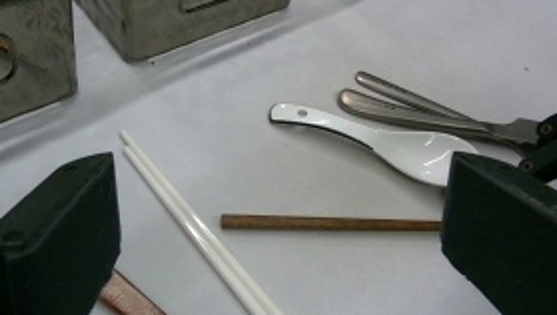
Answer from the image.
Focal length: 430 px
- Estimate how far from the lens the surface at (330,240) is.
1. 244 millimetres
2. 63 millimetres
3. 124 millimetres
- 1.
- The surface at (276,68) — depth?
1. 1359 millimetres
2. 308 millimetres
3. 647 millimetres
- 2.
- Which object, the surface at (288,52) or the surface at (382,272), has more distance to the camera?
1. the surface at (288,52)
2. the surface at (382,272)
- 1.
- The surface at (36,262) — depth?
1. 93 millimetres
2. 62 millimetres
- 2.
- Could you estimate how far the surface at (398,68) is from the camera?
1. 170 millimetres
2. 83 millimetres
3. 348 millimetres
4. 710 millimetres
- 3.
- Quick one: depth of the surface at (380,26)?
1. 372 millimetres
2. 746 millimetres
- 1.
